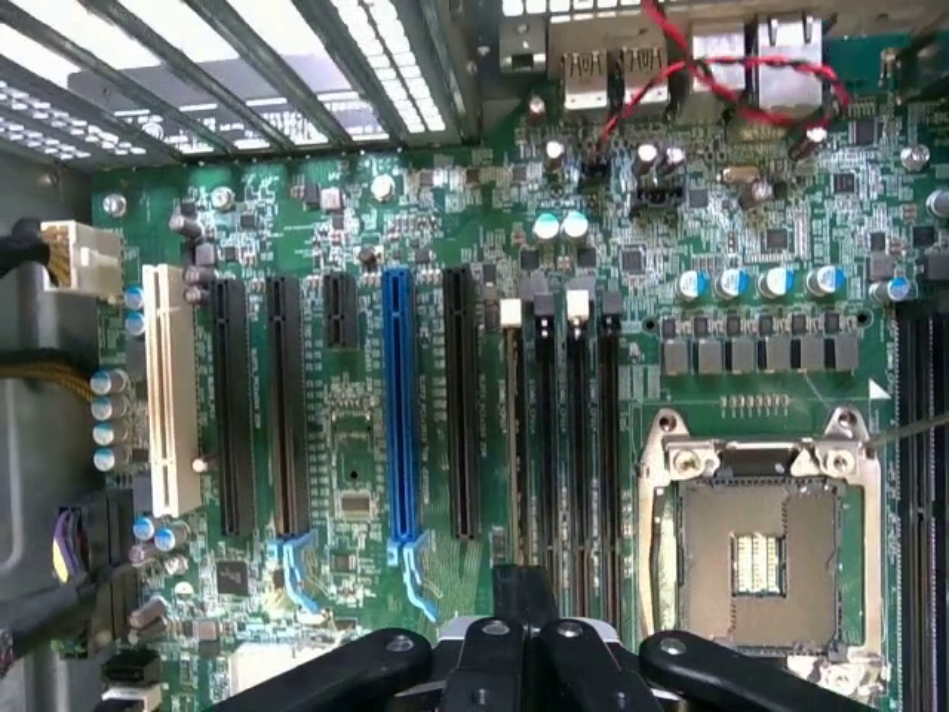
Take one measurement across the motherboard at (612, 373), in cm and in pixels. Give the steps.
True size ≈ 26.4 cm
Edges: (128, 375), (899, 373)
Size in pixels = √((899 − 128)² + (375 − 373)²) = 771 px
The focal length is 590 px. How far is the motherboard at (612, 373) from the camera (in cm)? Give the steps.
Depth = focal length × true size / size in pixels = 590 × 26.4 / 771 = 20.2 cm
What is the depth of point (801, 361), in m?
0.18
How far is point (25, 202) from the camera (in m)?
0.20
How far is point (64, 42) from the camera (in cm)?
12.9
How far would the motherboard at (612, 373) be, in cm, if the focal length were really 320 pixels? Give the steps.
Depth = focal length × true size / size in pixels = 320 × 26.4 / 771 = 11.0 cm
